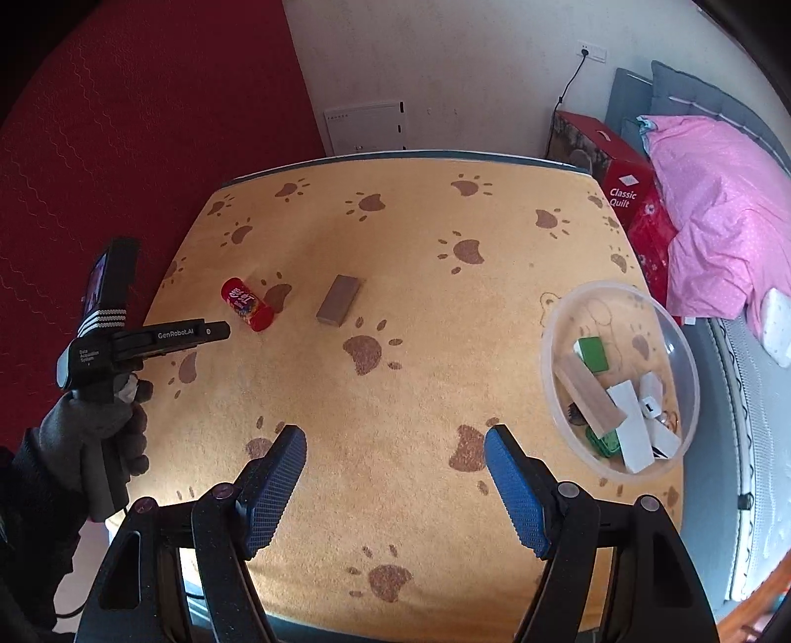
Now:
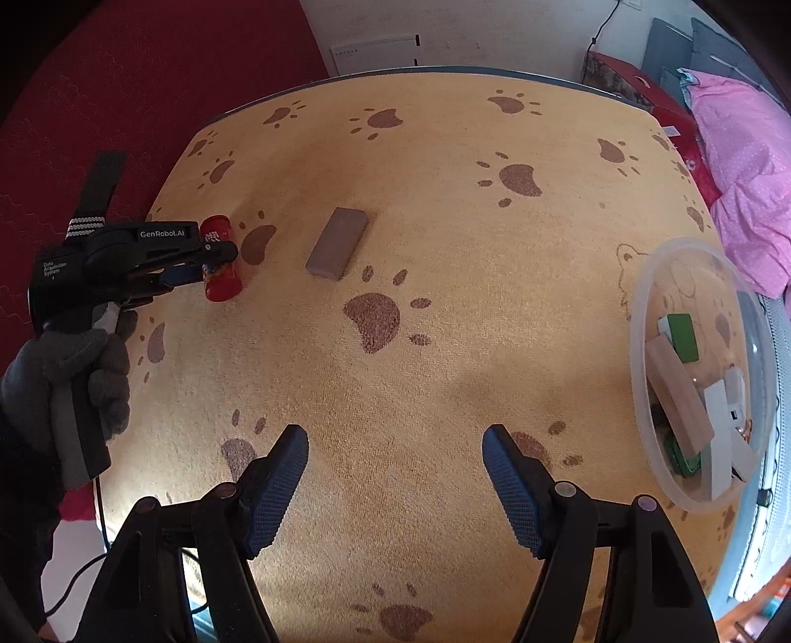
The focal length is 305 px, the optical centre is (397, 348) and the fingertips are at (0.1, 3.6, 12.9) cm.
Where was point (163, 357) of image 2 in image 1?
[195, 379]
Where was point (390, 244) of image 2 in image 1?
[375, 302]
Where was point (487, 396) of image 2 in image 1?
[441, 402]
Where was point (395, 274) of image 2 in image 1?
[378, 322]
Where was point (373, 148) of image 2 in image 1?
[363, 228]
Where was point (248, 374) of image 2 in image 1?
[270, 390]
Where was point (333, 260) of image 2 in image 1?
[335, 312]
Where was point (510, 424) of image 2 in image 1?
[457, 420]
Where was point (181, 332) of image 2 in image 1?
[213, 360]
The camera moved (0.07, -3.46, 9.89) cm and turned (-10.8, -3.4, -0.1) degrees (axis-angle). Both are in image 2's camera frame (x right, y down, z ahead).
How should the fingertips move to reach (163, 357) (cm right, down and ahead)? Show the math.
Match in image 1: (195, 379)
Lens distortion: too large to triangulate
Depth: about 24.5 cm
Right of the camera: about -24.0 cm
Down from the camera: about 0.9 cm
From the fingertips = (right, down, depth) - fingertips = (-24.0, 0.9, 24.5) - (0.1, 3.6, 12.9) = (-24.1, -2.7, 11.6) cm
Would the fingertips close on that exact spot? no
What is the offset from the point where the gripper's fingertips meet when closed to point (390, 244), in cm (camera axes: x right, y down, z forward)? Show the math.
Match in image 1: (375, 302)
Lens distortion: small
Corrected for the turn = (375, 302) rotated by (10.8, 3.4, 0.1) degrees = (393, 241)
Shift in x = 393 - 390 = 3 px, too small to triangulate
Depth: about 22.7 cm
Right of the camera: about -0.5 cm
Down from the camera: about -8.1 cm
From the fingertips = (right, down, depth) - fingertips = (-0.5, -8.1, 22.7) - (0.1, 3.6, 12.9) = (-0.6, -11.7, 9.8) cm
Would the fingertips close on that exact spot? no
